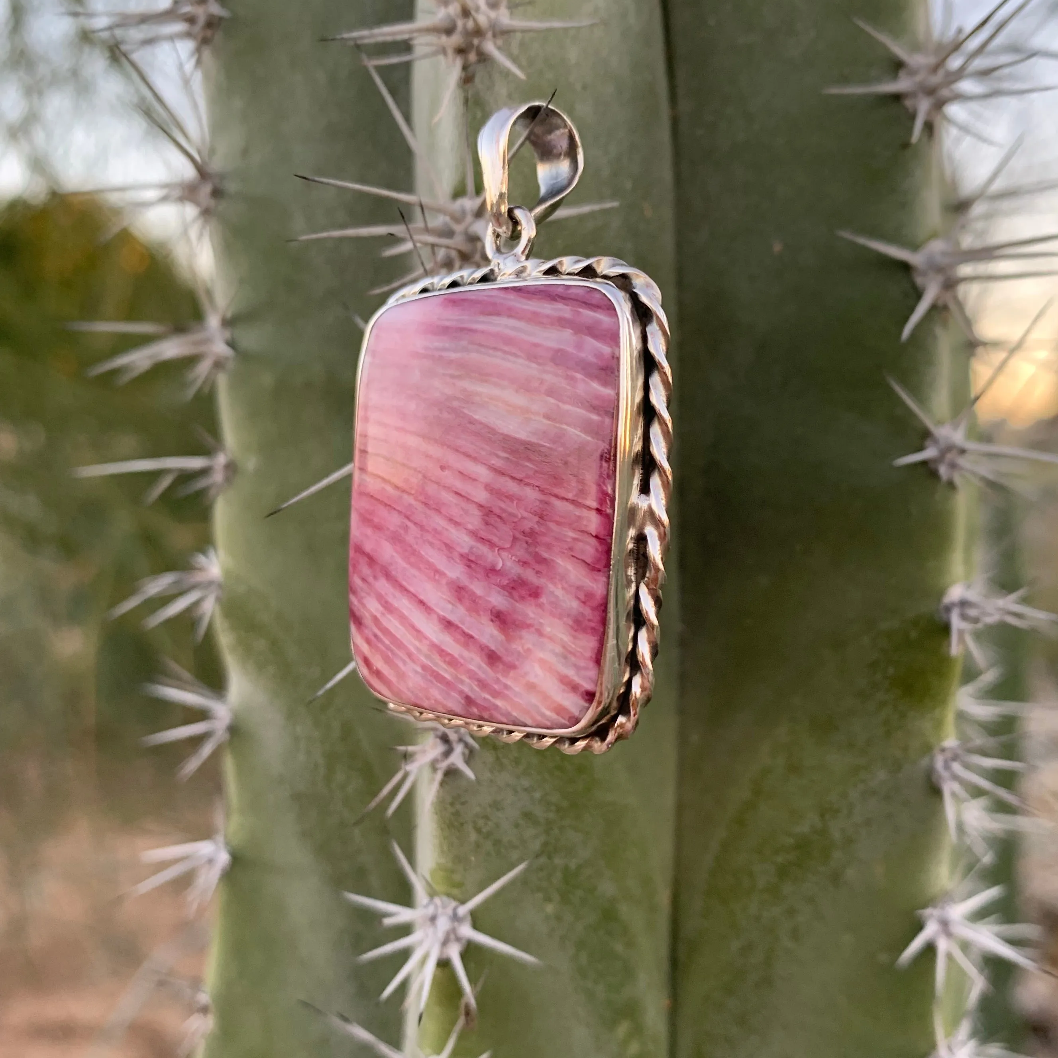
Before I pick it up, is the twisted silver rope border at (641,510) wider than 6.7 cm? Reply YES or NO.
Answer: NO
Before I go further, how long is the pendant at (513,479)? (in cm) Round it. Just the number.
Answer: 5
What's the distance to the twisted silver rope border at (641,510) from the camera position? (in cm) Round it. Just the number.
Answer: 14
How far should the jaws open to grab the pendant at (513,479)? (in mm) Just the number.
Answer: 26
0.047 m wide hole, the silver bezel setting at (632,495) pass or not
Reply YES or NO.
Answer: YES
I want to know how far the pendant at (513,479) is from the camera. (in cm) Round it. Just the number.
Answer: 14
